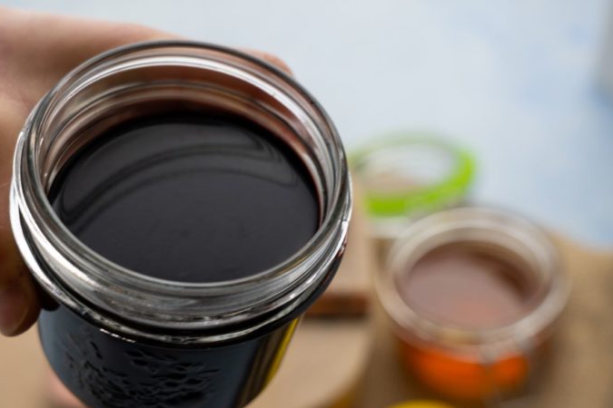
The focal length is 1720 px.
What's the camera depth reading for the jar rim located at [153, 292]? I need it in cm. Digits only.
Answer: 46.0
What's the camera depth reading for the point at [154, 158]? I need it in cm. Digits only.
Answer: 50.2
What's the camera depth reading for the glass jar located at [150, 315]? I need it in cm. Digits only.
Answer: 47.0
